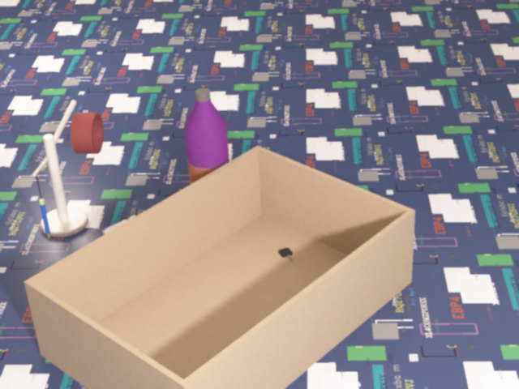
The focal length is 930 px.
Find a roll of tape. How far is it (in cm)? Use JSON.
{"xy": [87, 133], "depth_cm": 207.5}
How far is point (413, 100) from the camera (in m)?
2.490
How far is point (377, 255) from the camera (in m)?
1.692
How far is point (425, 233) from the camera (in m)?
1.970
